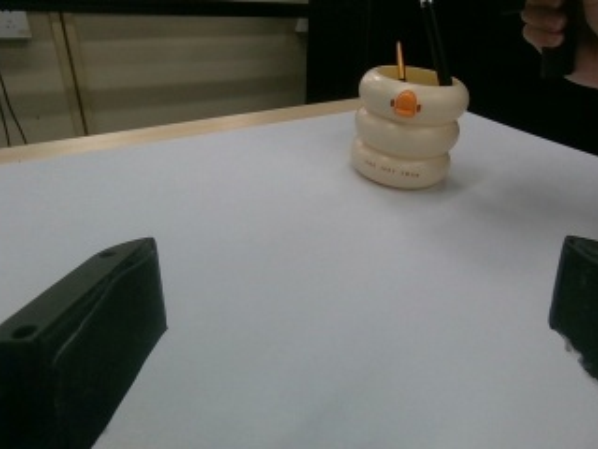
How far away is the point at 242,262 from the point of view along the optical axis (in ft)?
0.91

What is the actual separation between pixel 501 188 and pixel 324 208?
0.666 ft

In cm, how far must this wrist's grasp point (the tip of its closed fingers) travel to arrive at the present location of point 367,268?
17.5

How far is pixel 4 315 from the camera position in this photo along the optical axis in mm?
224

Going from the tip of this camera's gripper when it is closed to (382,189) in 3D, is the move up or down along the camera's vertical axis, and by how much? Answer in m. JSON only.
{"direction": "up", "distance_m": 0.041}

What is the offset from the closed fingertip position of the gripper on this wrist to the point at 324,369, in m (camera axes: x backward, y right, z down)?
(-0.096, -0.001, 0.067)

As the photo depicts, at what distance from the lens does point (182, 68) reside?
155.5 cm

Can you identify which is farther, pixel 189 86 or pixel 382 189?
pixel 189 86

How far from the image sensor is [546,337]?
0.783ft

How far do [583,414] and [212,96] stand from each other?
1.69 metres

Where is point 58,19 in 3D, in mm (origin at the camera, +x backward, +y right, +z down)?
(-1245, -721, -617)

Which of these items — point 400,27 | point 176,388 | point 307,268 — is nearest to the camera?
point 176,388

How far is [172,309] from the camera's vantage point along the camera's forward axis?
0.24m

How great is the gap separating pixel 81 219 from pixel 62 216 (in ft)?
0.05

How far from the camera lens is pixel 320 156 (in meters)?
0.45

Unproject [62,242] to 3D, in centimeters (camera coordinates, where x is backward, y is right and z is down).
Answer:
(-28.2, -16.1, 1.2)

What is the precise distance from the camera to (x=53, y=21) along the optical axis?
48.68 inches

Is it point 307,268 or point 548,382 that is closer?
point 548,382

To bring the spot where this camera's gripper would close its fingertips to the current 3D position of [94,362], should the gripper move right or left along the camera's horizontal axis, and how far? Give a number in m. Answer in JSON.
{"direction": "left", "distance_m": 0.047}

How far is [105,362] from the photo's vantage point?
0.227ft

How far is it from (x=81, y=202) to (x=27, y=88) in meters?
1.21

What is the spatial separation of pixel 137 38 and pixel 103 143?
1.13 metres

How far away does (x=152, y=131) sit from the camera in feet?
1.70

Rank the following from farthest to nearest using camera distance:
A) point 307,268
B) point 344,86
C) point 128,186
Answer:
point 344,86 > point 128,186 > point 307,268

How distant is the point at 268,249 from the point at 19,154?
1.058ft

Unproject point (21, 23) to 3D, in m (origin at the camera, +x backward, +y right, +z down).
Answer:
(-1.177, -0.785, -0.570)

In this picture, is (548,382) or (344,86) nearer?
(548,382)
